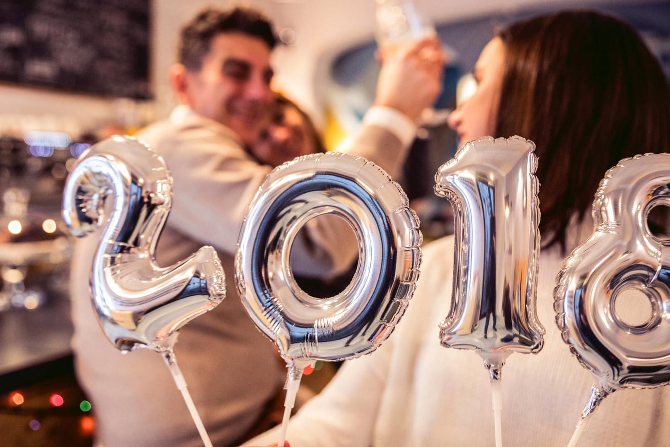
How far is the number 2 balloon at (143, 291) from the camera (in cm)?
37.7
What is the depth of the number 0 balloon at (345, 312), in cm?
33.6
